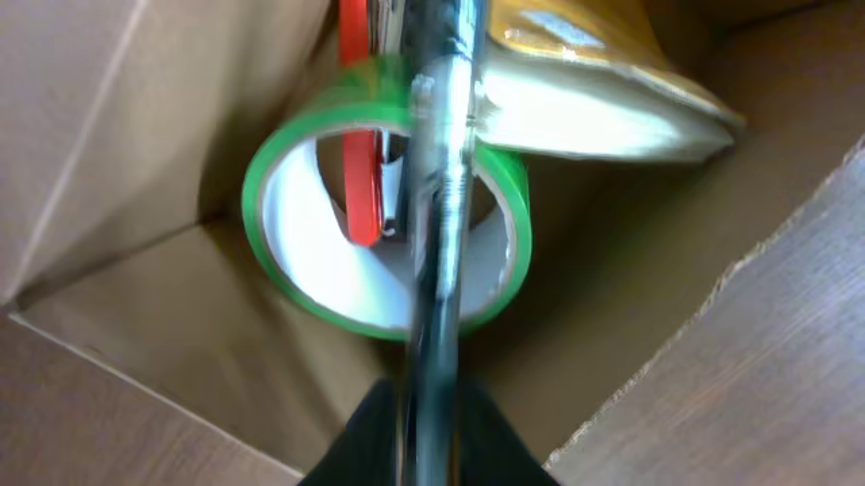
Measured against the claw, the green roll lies left.
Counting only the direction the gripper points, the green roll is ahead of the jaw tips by 3 inches.
